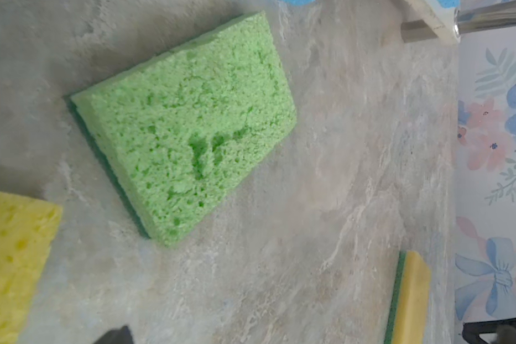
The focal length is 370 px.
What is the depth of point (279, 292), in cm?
25.8
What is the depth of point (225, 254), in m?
0.22
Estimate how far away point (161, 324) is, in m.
0.18
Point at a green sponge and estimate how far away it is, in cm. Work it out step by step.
Position in the image: (184, 123)
Edges: (163, 53), (228, 193)
Span in the image = sqrt((228 - 163)^2 + (193 - 53)^2) = 154 px
Real span: about 7.2 cm
Depth = focal length * real span / span in the image = 370 * 7.2 / 154 = 17.3 cm
